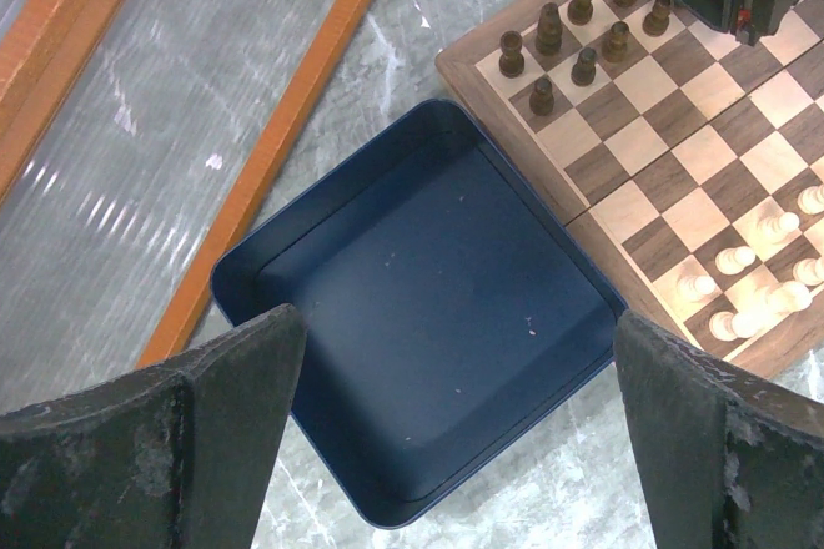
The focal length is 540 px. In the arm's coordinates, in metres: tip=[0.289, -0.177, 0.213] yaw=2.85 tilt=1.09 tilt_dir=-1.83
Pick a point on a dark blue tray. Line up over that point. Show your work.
Dark blue tray: at (452, 298)
Going straight down, the gripper lands at: (488, 342)
Gap right in the image ≈ -0.024 m
Gap up in the image ≈ 0.027 m
Image right, in the arm's axes = (cos(yaw), sin(yaw)) = (cos(2.85), sin(2.85)) = (-0.958, 0.287)
Image up, in the arm's axes = (-sin(yaw), cos(yaw)) = (-0.287, -0.958)
Move = gap right * image right + gap up * image up = -0.024 * (-0.958, 0.287) + 0.027 * (-0.287, -0.958) = (0.015, -0.033) m
New position = tip + move = (0.289, -0.177) + (0.015, -0.033) = (0.304, -0.210) m
Distance to move = sqrt(0.015^2 + (-0.033)^2) = 0.036 m
Lined up to begin with (within 0.02 m)? 0.036 >= 0.02, so no
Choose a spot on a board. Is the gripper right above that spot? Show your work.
Board: at (677, 150)
Going straight down, the gripper lands at: (488, 342)
Gap right in the image ≈ 0.119 m
Gap up in the image ≈ 0.117 m
Image right, in the arm's axes = (cos(yaw), sin(yaw)) = (cos(2.85), sin(2.85)) = (-0.958, 0.287)
Image up, in the arm's axes = (-sin(yaw), cos(yaw)) = (-0.287, -0.958)
Move = gap right * image right + gap up * image up = 0.119 * (-0.958, 0.287) + 0.117 * (-0.287, -0.958) = (-0.148, -0.078) m
New position = tip + move = (0.289, -0.177) + (-0.148, -0.078) = (0.141, -0.255) m
Distance to move = sqrt((-0.148)^2 + (-0.078)^2) = 0.167 m
Lined up (within 0.02 m)? 0.167 >= 0.02, so no
